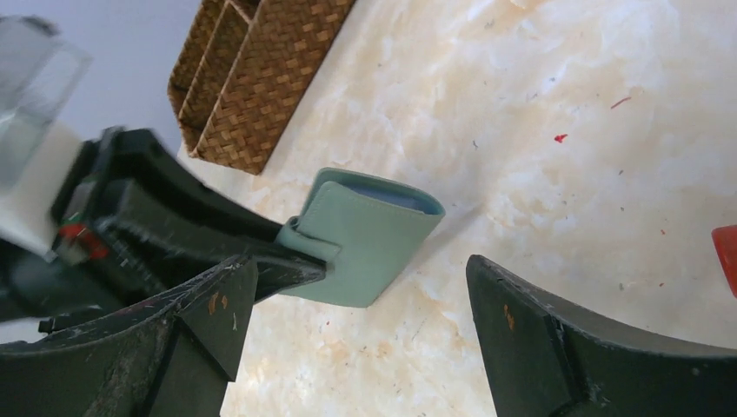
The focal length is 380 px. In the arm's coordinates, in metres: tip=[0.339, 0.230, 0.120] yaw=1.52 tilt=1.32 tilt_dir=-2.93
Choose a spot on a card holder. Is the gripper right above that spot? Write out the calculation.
Card holder: at (364, 223)
Where the gripper would land: (482, 289)
Gap right in the picture: about -0.037 m
Gap up in the picture: about 0.033 m
Picture right, in the arm's axes = (cos(yaw), sin(yaw)) = (cos(1.52), sin(1.52)) = (0.051, 0.999)
Picture up, in the arm's axes = (-sin(yaw), cos(yaw)) = (-0.999, 0.051)
Move = gap right * picture right + gap up * picture up = -0.037 * (0.051, 0.999) + 0.033 * (-0.999, 0.051) = (-0.035, -0.035) m
New position = tip + move = (0.339, 0.230) + (-0.035, -0.035) = (0.304, 0.195) m
Distance to move = sqrt((-0.035)^2 + (-0.035)^2) = 0.049 m
Lined up (within 0.02 m)? 0.049 >= 0.02, so no
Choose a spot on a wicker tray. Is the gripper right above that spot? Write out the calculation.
Wicker tray: at (256, 43)
Where the gripper would land: (482, 289)
Gap right in the picture: about -0.158 m
Gap up in the picture: about 0.228 m
Picture right, in the arm's axes = (cos(yaw), sin(yaw)) = (cos(1.52), sin(1.52)) = (0.051, 0.999)
Picture up, in the arm's axes = (-sin(yaw), cos(yaw)) = (-0.999, 0.051)
Move = gap right * picture right + gap up * picture up = -0.158 * (0.051, 0.999) + 0.228 * (-0.999, 0.051) = (-0.236, -0.146) m
New position = tip + move = (0.339, 0.230) + (-0.236, -0.146) = (0.103, 0.084) m
Distance to move = sqrt((-0.236)^2 + (-0.146)^2) = 0.278 m
Lined up (within 0.02 m)? 0.278 >= 0.02, so no
